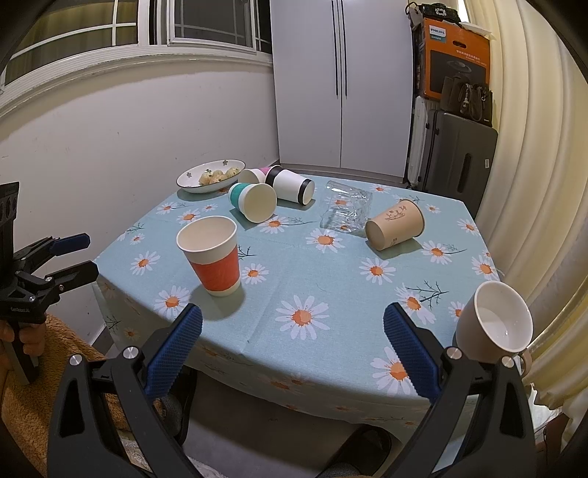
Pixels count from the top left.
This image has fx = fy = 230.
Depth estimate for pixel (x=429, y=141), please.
99.3 centimetres.

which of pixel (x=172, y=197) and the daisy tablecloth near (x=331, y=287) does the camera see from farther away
Pixel (x=172, y=197).

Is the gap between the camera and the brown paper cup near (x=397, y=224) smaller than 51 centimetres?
Yes.

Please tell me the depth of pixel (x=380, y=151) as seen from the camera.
144.3 centimetres.

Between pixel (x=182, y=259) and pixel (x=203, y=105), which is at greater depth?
Pixel (x=203, y=105).

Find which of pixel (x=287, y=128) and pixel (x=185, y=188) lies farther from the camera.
Pixel (x=287, y=128).

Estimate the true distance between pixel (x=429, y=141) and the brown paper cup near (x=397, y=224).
106.0 centimetres.

